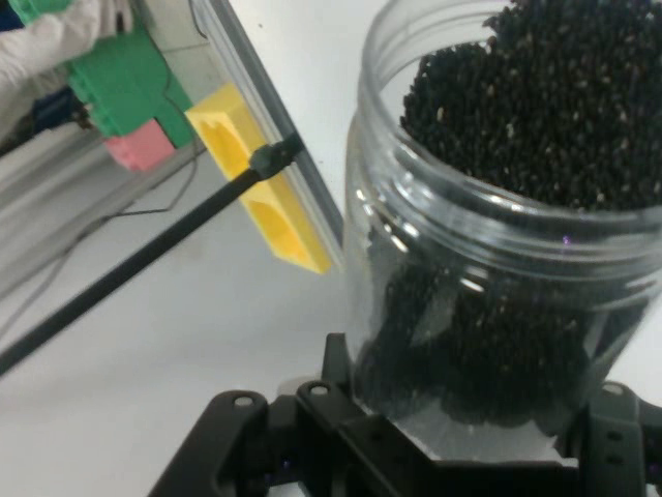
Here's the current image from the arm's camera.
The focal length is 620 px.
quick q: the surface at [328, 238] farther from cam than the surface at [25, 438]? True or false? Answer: False.
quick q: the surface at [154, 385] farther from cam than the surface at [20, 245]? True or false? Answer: False.
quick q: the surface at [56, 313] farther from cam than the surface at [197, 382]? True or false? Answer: False.
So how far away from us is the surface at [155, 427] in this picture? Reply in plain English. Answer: Close to 122 centimeters.
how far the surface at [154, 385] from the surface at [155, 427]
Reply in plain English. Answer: Somewhere around 12 centimeters.
